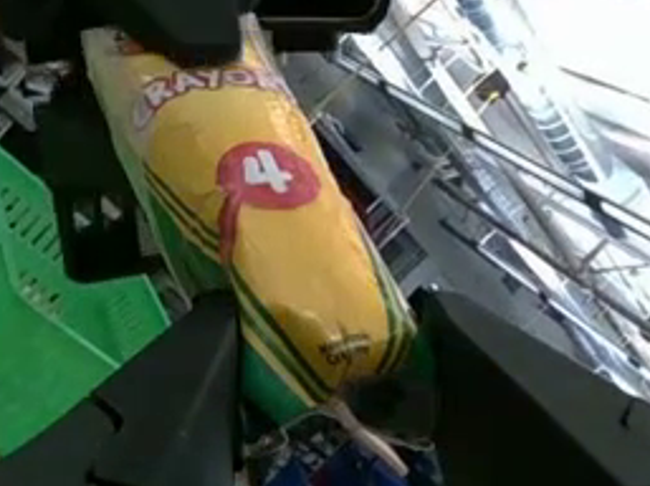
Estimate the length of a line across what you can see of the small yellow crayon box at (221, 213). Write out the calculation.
Real span ≈ 3.0 cm
Edges: (160, 246), (325, 158)
Span in pixels = √((325 − 160)² + (246 − 158)²) = 187 px
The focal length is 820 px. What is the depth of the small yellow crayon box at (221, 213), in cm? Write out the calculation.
Depth = focal length × real span / span in pixels = 820 × 3.0 / 187 = 13.2 cm
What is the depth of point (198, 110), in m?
0.14
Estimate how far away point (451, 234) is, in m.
5.31
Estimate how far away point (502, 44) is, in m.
4.50
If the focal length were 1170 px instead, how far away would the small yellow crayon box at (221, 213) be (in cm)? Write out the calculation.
Depth = focal length × real span / span in pixels = 1170 × 3.0 / 187 = 18.8 cm
